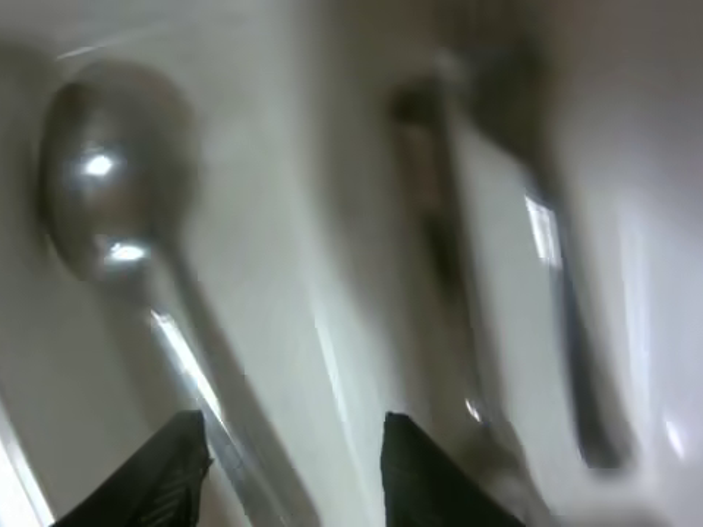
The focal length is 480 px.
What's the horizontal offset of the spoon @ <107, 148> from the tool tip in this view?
left: 5.0 centimeters
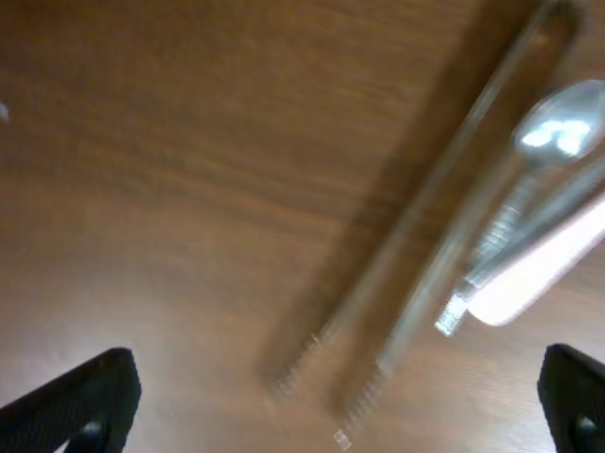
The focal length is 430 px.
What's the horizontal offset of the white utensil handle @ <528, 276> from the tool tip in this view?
right: 9.1 centimeters
